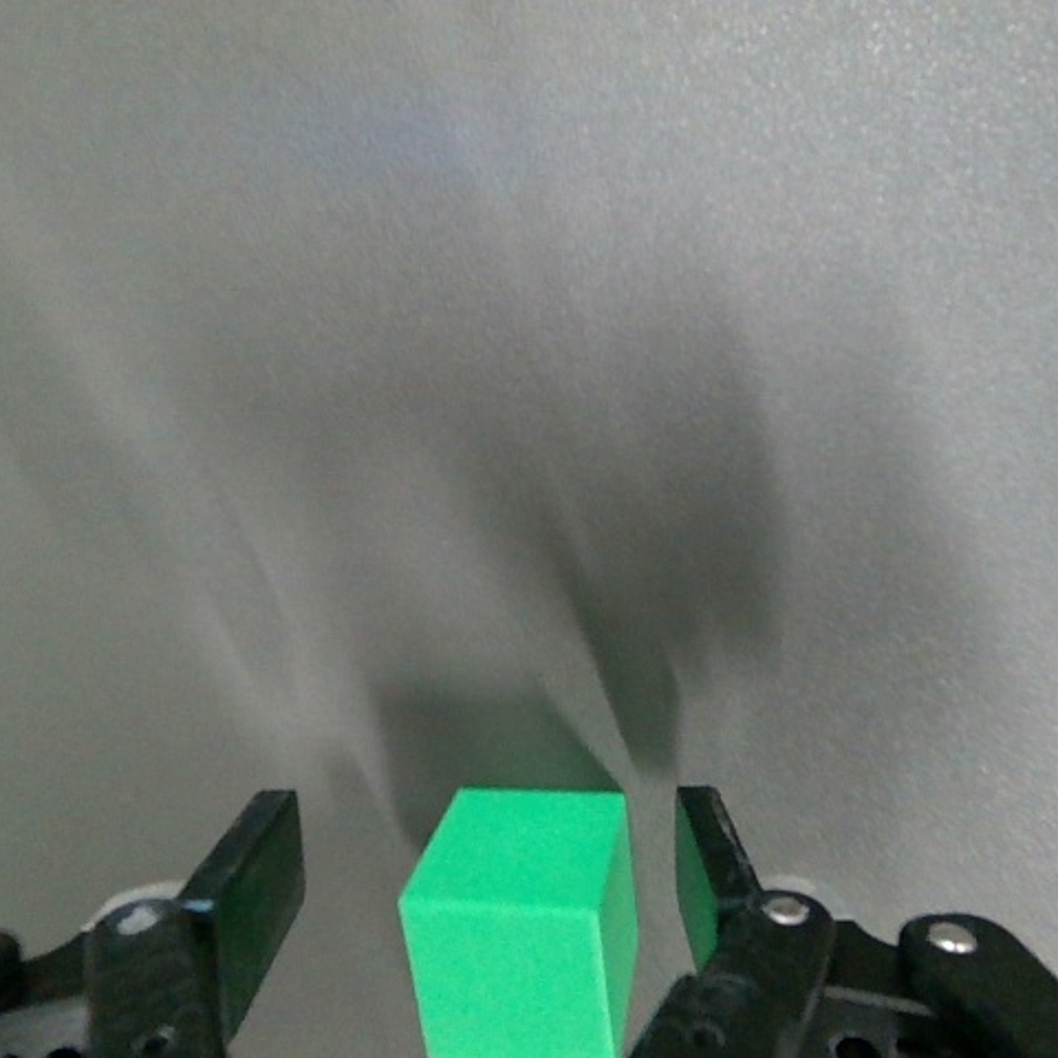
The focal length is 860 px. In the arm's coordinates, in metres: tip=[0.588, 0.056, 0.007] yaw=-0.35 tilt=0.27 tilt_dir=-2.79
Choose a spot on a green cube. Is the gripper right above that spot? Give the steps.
Green cube: pixel (516, 904)
Spot straight below the gripper: (488, 861)
Gap right in the picture: about 0.013 m
Gap up in the picture: about 0.012 m, after correcting for the viewing angle (in raw pixels, the point is below the landing spot)
Picture right, in the arm's axes = (cos(yaw), sin(yaw)) = (cos(-0.35), sin(-0.35)) = (0.939, -0.343)
Picture up, in the arm's axes = (-sin(yaw), cos(yaw)) = (0.343, 0.939)
Move = gap right * picture right + gap up * picture up = 0.013 * (0.939, -0.343) + 0.012 * (0.343, 0.939) = (0.016, 0.007) m
Target = tip + move = (0.588, 0.056) + (0.016, 0.007) = (0.604, 0.063) m
Distance to move = sqrt(0.016^2 + 0.007^2) = 0.017 m
Lined up (within 0.02 m)? 0.017 < 0.02, so yes
